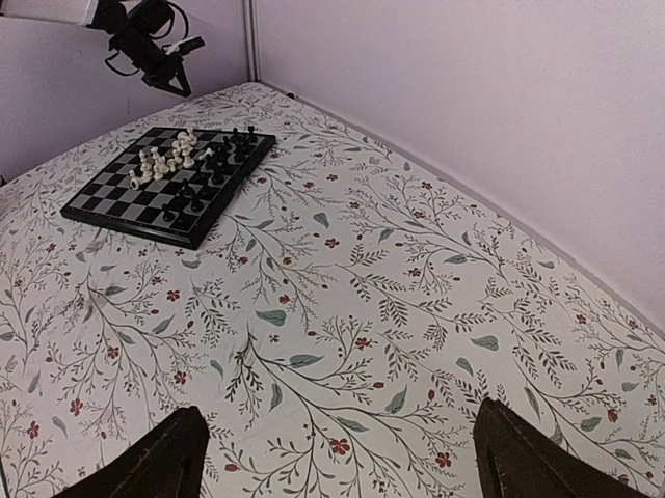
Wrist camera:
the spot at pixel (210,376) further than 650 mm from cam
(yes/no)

No

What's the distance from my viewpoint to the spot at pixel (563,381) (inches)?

11.7

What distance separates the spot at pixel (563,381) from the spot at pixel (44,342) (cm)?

58.2

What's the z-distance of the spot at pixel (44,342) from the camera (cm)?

30.9

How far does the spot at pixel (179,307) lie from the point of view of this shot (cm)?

36.1

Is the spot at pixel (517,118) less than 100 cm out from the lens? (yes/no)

Yes

